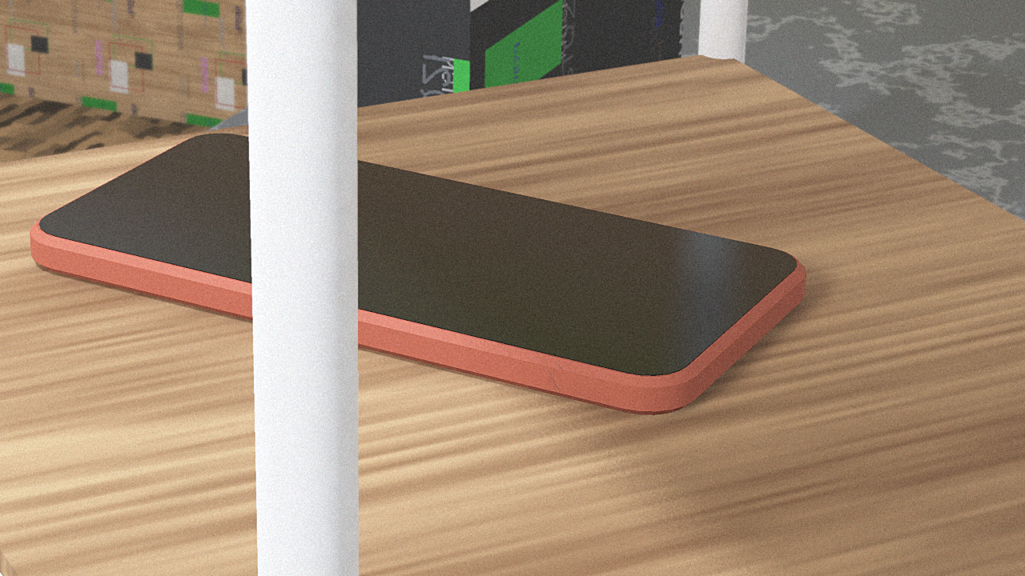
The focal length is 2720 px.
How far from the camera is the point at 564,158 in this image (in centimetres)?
64.0

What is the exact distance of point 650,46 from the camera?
3.225ft

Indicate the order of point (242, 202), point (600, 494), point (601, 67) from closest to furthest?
point (600, 494) → point (242, 202) → point (601, 67)

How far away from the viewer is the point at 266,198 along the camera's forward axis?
12.04 inches

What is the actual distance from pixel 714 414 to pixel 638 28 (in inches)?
18.36

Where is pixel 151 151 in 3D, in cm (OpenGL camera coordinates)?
(-8.5, 3.2, -63.9)

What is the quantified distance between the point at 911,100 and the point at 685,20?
158 mm

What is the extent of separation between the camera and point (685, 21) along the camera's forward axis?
143.5 centimetres

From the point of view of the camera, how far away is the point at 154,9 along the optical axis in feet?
12.764

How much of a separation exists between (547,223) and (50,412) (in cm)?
12.3

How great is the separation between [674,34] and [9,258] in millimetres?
465

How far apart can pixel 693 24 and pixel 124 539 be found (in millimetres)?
993

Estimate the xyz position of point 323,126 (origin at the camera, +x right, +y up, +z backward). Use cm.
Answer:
(-2.1, 1.8, -30.2)

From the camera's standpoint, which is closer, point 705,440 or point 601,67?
point 705,440

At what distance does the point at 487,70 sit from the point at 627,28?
0.121 metres

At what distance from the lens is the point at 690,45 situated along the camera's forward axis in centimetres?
139.9

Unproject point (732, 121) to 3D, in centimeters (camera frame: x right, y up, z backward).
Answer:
(5.4, 4.1, -66.6)

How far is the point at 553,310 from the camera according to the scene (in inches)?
21.24

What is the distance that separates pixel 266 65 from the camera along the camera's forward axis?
299mm

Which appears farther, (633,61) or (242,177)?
(633,61)

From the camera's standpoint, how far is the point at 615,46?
3.116ft

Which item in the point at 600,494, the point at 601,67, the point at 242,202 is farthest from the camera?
the point at 601,67

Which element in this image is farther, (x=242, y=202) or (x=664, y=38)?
(x=664, y=38)
